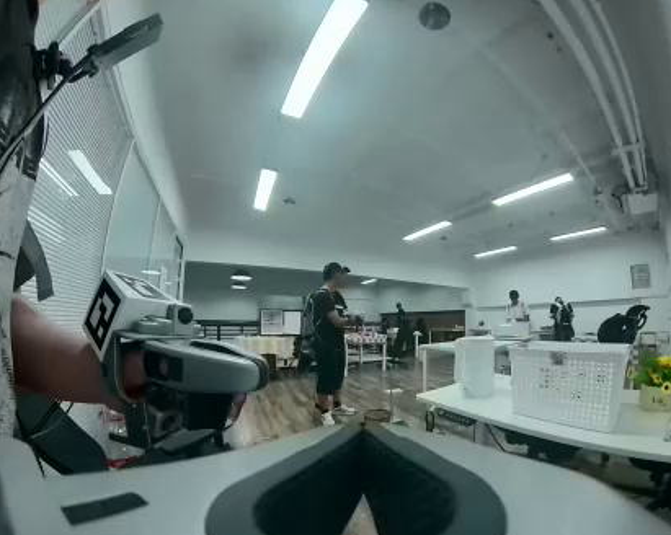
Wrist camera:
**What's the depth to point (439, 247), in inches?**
255.3 inches.

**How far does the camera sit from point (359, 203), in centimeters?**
532.9 centimeters.

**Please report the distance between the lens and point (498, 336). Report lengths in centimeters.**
357.4 centimeters.

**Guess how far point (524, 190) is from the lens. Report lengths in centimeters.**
284.2 centimeters.

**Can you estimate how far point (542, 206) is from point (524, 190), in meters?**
2.282 meters.

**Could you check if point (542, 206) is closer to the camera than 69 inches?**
No.

